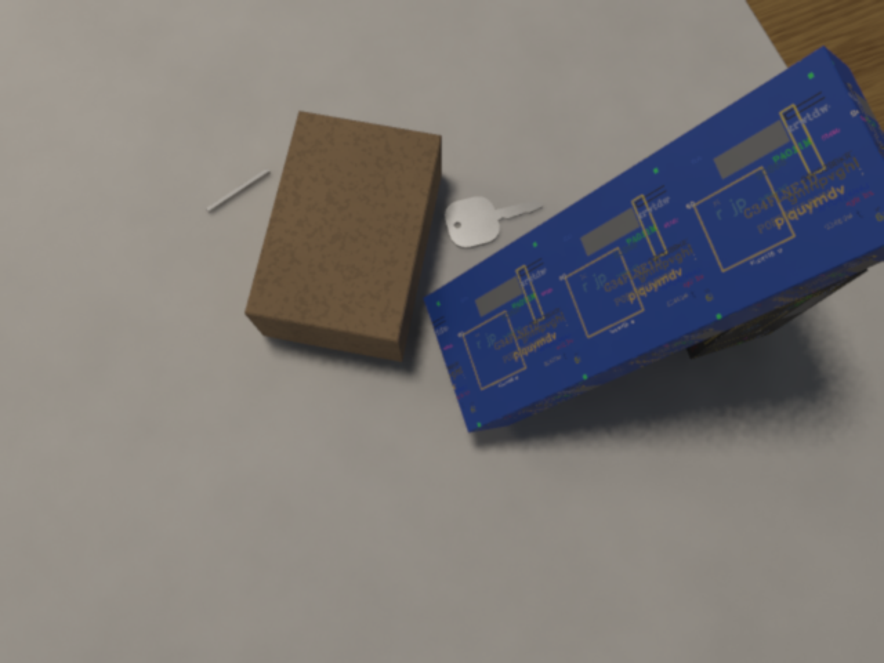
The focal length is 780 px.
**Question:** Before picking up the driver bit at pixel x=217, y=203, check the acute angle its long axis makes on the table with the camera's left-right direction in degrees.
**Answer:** 37°

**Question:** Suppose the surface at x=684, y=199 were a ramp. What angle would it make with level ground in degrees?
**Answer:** 44°

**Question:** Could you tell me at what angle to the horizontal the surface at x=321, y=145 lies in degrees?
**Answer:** 0°

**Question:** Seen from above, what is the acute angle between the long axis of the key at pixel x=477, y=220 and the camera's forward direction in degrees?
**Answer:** 75°

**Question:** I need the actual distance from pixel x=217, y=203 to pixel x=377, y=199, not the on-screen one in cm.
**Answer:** 9.7 centimeters

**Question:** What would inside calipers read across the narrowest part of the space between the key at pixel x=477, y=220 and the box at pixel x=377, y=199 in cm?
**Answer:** 0.6 centimeters

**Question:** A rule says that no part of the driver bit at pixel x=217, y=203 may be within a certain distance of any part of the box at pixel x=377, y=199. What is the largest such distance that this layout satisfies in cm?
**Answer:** 1.8 centimeters

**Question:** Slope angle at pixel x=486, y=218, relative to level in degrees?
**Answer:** 0°

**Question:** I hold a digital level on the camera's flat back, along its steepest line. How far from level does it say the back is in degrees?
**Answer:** 15°

